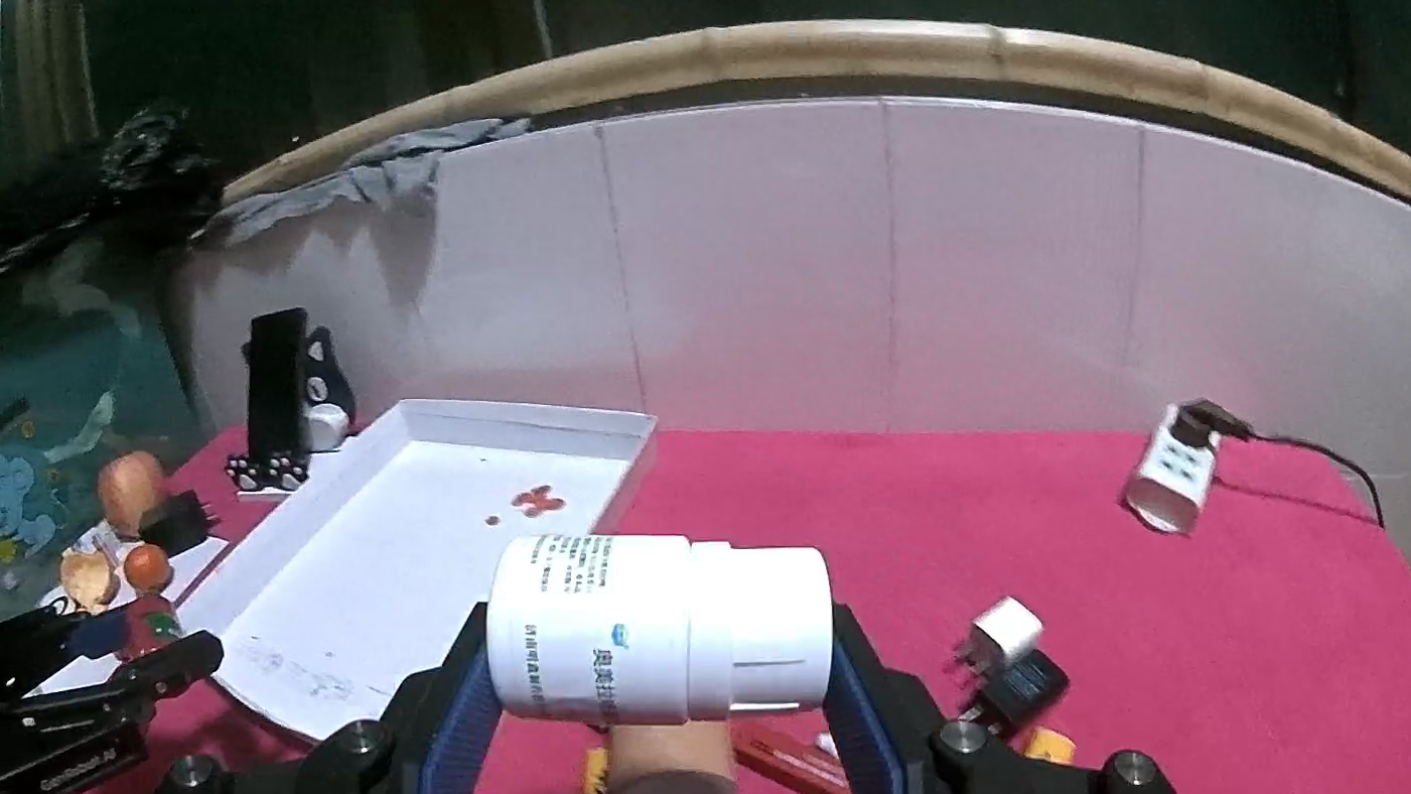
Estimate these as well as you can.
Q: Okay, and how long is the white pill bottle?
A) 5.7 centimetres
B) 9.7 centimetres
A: A
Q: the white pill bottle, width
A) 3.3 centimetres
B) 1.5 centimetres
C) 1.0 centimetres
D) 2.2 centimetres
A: A
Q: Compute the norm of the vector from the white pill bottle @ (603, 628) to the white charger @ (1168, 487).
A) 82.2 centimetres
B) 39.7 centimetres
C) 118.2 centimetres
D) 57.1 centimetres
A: B
